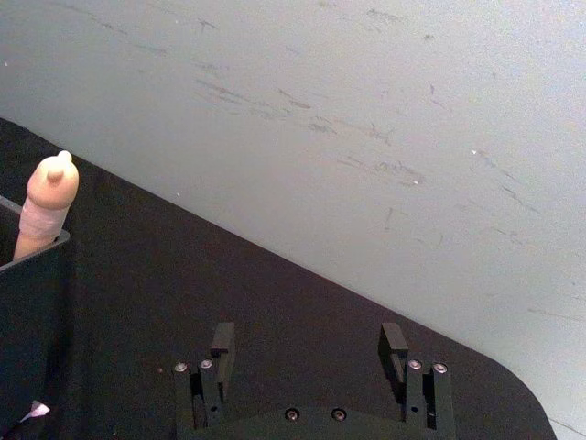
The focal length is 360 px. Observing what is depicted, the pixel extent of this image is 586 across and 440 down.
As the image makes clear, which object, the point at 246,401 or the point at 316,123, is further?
the point at 316,123

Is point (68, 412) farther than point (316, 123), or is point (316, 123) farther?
point (316, 123)

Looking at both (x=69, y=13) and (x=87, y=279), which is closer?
(x=87, y=279)

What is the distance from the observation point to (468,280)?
40.8 cm

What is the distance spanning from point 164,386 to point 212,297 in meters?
0.10

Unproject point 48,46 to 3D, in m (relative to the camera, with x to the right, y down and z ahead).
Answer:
(-0.308, -0.221, 0.453)

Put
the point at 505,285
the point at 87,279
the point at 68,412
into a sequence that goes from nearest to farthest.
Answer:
the point at 68,412 < the point at 87,279 < the point at 505,285

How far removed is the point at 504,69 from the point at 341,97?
151 mm

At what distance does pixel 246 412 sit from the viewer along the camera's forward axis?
27.9 cm

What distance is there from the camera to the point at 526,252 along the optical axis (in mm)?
379

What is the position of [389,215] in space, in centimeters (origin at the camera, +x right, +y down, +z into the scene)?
(11.1, -0.5, 40.7)

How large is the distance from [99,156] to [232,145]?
0.655ft

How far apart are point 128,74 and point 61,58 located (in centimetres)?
9.9

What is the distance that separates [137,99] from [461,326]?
483 mm

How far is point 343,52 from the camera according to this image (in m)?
0.36

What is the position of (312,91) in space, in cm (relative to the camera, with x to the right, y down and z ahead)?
(2.3, -13.7, 38.3)

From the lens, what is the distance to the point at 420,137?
0.37m

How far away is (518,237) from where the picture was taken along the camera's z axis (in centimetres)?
37.6

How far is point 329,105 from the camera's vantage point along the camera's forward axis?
0.38 meters

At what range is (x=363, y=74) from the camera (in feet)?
1.19

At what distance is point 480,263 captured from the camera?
1.303 ft

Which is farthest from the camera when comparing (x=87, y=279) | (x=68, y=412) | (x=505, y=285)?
(x=505, y=285)

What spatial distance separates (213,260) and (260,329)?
9.8 centimetres
